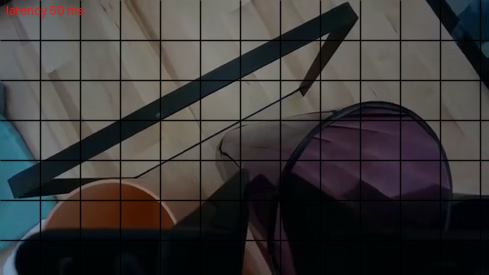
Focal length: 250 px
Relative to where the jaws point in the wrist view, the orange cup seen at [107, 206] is 4.2 centimetres down.
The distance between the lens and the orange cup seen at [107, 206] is 16.3 centimetres.
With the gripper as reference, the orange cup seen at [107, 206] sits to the left.
